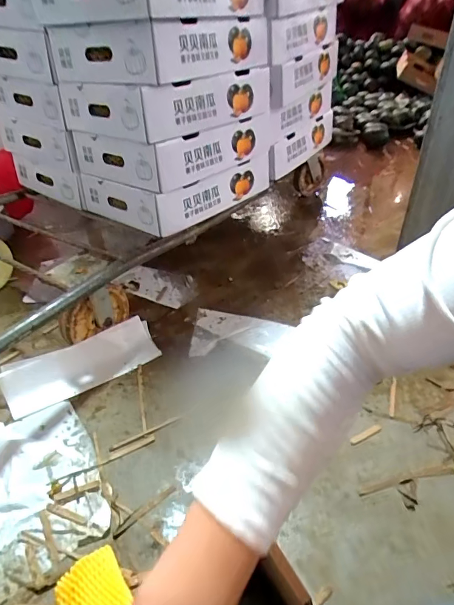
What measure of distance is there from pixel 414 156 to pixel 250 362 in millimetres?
1328

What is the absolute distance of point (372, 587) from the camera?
1.485ft

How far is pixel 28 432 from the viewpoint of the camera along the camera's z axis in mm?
634

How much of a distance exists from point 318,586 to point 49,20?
3.136ft

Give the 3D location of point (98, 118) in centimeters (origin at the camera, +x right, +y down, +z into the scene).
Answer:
(-23.3, -33.3, 72.8)

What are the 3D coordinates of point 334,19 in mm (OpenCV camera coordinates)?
(265, -699, 993)

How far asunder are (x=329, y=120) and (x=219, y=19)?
54.3 centimetres

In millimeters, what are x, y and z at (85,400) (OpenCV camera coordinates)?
(-238, 165, 676)

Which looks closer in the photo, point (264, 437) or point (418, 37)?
point (264, 437)

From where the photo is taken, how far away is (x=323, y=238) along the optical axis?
1.085m

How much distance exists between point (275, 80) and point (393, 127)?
1.064 meters

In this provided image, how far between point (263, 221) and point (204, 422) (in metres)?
0.662

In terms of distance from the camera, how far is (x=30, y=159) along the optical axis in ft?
3.084

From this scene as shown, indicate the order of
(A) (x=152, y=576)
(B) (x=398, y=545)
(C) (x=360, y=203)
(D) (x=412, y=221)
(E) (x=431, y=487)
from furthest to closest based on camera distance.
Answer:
1. (C) (x=360, y=203)
2. (D) (x=412, y=221)
3. (E) (x=431, y=487)
4. (B) (x=398, y=545)
5. (A) (x=152, y=576)

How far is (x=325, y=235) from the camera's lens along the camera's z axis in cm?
109.7

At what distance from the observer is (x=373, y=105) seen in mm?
2053

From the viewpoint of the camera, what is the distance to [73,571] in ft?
1.468

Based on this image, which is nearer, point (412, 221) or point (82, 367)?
point (412, 221)

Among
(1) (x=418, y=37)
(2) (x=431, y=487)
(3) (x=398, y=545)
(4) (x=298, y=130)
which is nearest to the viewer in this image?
(3) (x=398, y=545)

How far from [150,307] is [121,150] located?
1.064ft

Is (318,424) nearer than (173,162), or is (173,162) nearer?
(318,424)

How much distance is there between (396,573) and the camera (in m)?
0.463

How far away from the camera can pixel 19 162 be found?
3.264 ft
